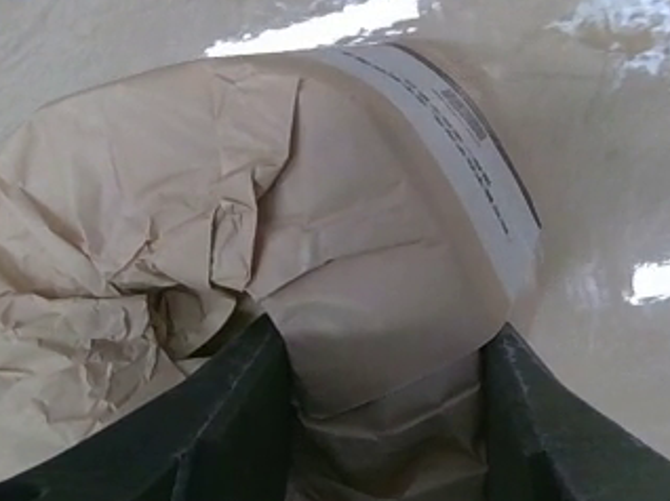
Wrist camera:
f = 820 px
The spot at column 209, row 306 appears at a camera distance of 14.0 centimeters.
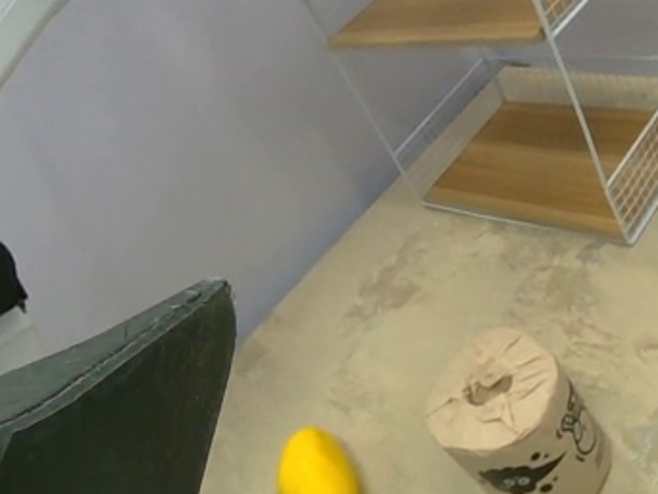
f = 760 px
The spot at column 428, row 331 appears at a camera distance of 78.5 centimeters.
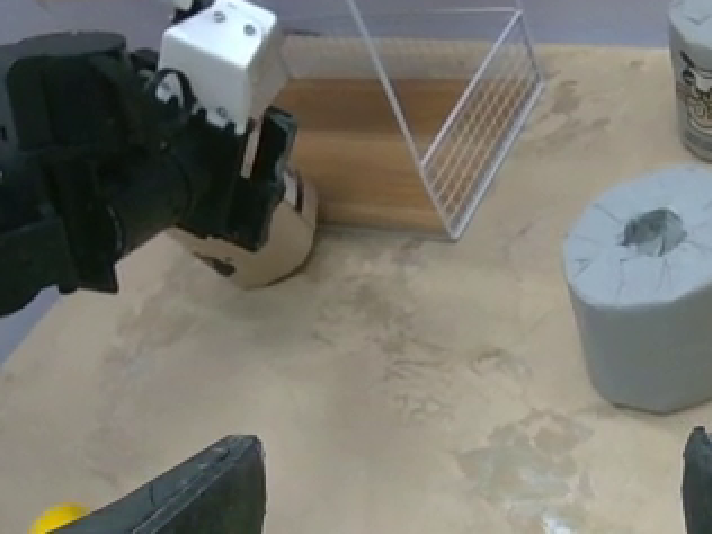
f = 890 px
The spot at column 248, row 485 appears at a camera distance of 14.2 centimeters.
